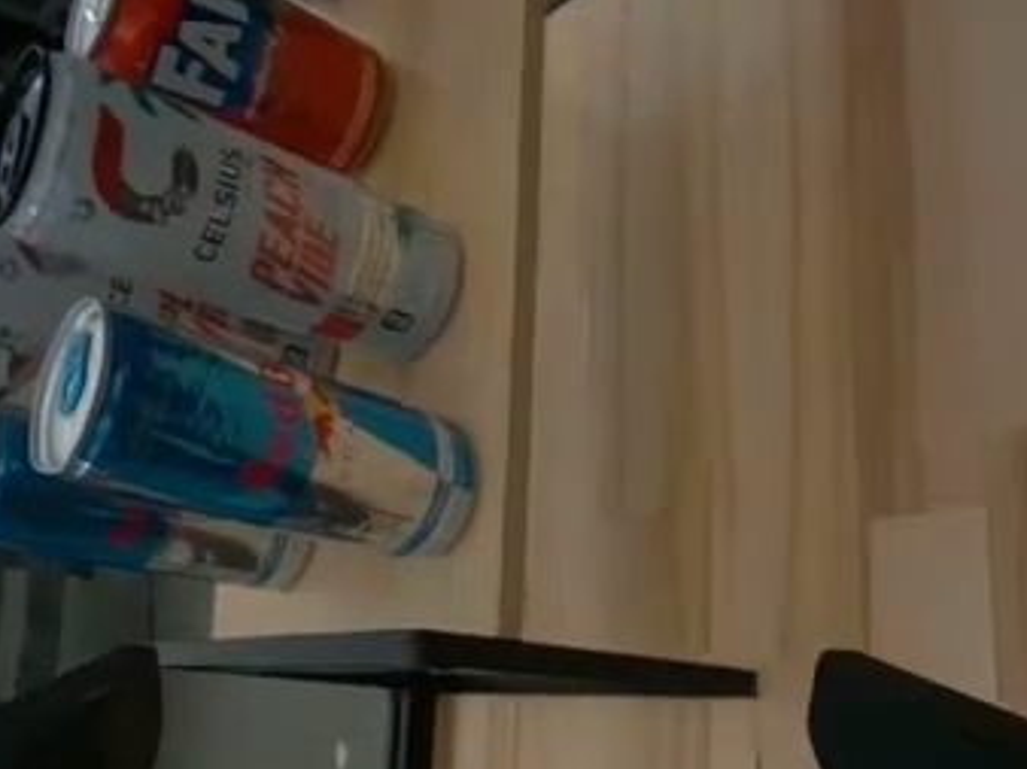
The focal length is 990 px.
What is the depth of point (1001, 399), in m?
0.343
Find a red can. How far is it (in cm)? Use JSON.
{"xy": [195, 34], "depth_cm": 36.6}
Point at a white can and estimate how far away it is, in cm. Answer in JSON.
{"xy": [135, 186], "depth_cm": 27.9}
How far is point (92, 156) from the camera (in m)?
0.271
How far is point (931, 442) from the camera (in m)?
0.360
